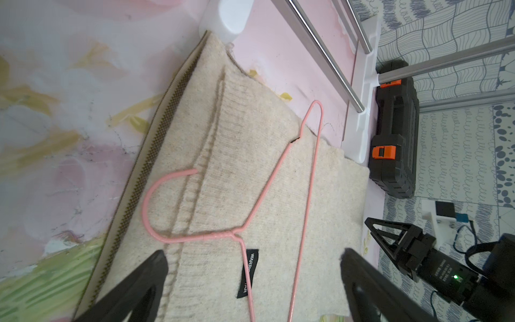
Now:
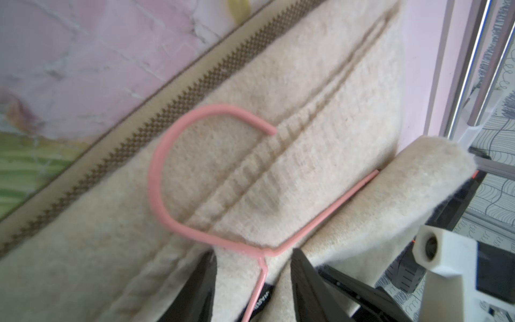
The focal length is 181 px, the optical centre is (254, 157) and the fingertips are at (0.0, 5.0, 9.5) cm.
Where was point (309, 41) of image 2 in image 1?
[182, 123]
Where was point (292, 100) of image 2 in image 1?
[193, 151]
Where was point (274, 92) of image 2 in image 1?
[179, 155]
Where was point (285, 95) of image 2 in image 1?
[187, 152]
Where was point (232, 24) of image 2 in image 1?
[143, 136]
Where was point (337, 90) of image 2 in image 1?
[217, 129]
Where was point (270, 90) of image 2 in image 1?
[176, 157]
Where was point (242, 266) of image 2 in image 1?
[222, 246]
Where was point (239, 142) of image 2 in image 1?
[175, 188]
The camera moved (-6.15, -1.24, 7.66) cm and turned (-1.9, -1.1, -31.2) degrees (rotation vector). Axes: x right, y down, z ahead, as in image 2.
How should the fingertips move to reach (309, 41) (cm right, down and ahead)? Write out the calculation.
Same point in image 1: (182, 123)
Lens distortion: small
Corrected for the turn = (182, 123) rotated by (1.9, 1.1, 31.2) degrees = (215, 86)
Parallax in x = 215 - 309 = -94 px
Pixels from centre = 215 - 254 = -39 px
Depth = (focal length * move right - pixels from centre * move ahead) / parallax = (181 * (-6.15) - (-39) * 7.66) / (-94) = (-1113.15 - (-298.74)) / (-94) = -814.41 / (-94) = 8.7 cm
Right of the camera: about 2.6 cm
Down from the camera: about -5.2 cm
From the fingertips = (right, down, depth) - fingertips = (2.6, -5.2, 8.7) - (0.0, 5.0, 9.5) = (2.6, -10.2, -0.8) cm
If I closed now, would that point be between the fingertips? no
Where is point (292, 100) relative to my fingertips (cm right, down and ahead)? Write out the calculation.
Same point in image 1: (193, 151)
Lens distortion: small
Corrected for the turn = (193, 151) rotated by (1.9, 1.1, 31.2) degrees = (210, 116)
Parallax in x = 210 - 292 = -82 px
Pixels from centre = 210 - 254 = -44 px
Depth = (focal length * move right - pixels from centre * move ahead) / parallax = (181 * (-6.15) - (-44) * 7.66) / (-82) = (-1113.15 - (-337.04)) / (-82) = -776.11 / (-82) = 9.5 cm
Right of the camera: about 2.0 cm
Down from the camera: about -2.7 cm
From the fingertips = (right, down, depth) - fingertips = (2.0, -2.7, 9.5) - (0.0, 5.0, 9.5) = (2.0, -7.7, 0.0) cm
If I closed now, would that point be between the fingertips? no
